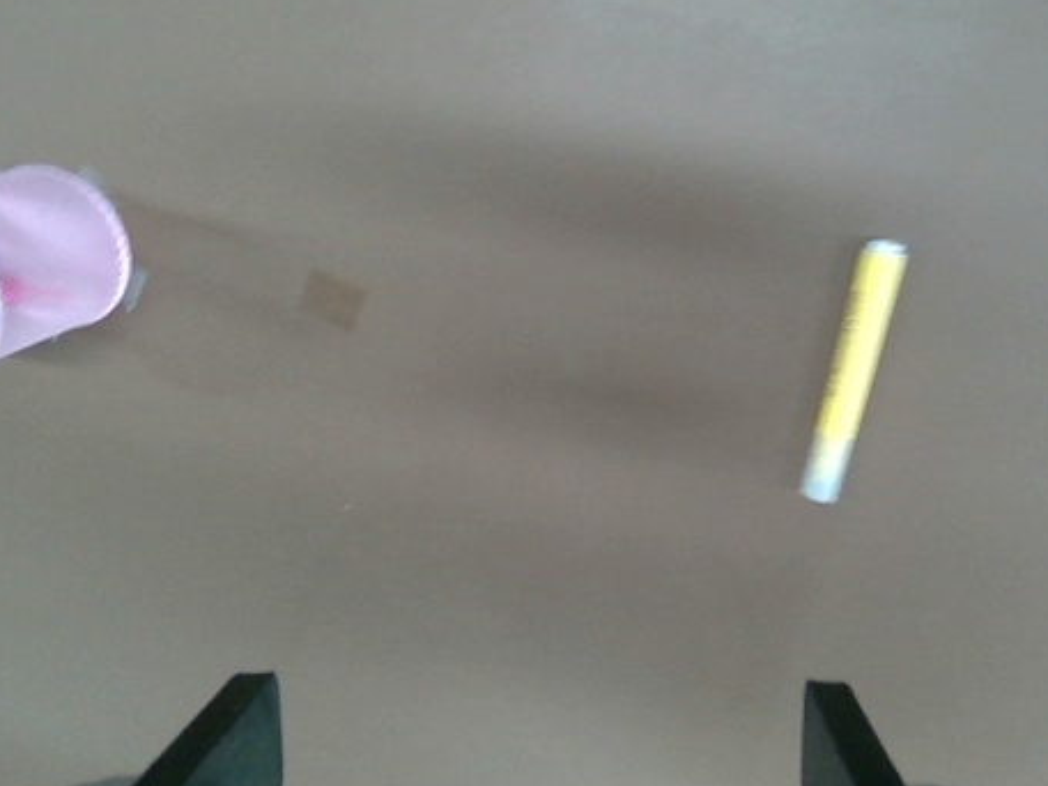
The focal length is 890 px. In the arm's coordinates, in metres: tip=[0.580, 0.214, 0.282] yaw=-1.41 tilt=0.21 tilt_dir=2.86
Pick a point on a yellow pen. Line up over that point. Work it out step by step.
Yellow pen: pixel (881, 263)
Spot straight below the gripper: (632, 317)
Error right in the image ≈ 0.115 m
Error up in the image ≈ 0.029 m
Image right, in the arm's axes = (cos(yaw), sin(yaw)) = (cos(-1.41), sin(-1.41)) = (0.160, -0.987)
Image up, in the arm's axes = (-sin(yaw), cos(yaw)) = (0.987, 0.160)
Move = error right × image right + error up × image up = 0.115 × (0.160, -0.987) + 0.029 × (0.987, 0.160) = (0.047, -0.109) m
Goal = tip + move = (0.580, 0.214) + (0.047, -0.109) = (0.627, 0.105) m
Length of the move = √(0.047² + (-0.109)²) = 0.119 m
Lined up to begin with (within 0.02 m)? 0.119 ≥ 0.02, so no
